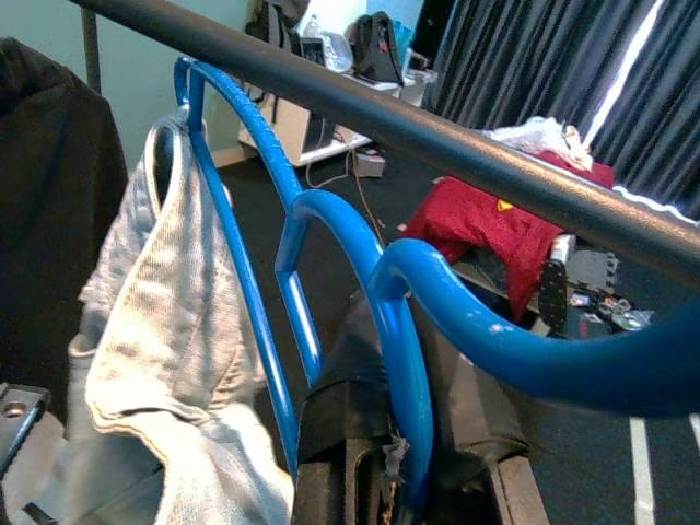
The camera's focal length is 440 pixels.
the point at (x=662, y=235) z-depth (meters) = 0.128
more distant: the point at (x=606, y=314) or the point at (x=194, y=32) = point at (x=606, y=314)
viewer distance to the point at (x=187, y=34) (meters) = 0.177
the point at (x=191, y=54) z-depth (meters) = 0.182
